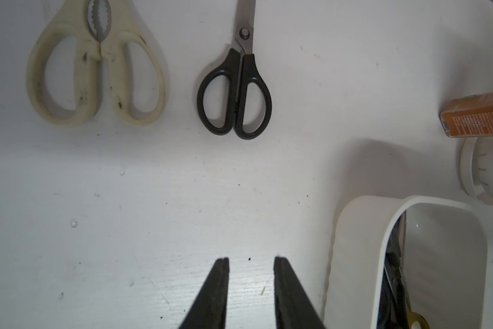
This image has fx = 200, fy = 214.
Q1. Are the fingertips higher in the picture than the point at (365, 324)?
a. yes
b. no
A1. a

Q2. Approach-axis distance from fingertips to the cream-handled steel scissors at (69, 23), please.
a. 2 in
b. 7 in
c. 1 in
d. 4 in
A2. d

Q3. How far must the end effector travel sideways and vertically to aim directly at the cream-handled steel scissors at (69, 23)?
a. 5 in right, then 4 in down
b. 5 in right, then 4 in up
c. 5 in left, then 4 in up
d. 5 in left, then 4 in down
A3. c

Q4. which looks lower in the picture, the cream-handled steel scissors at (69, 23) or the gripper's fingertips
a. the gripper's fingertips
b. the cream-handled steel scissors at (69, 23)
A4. a

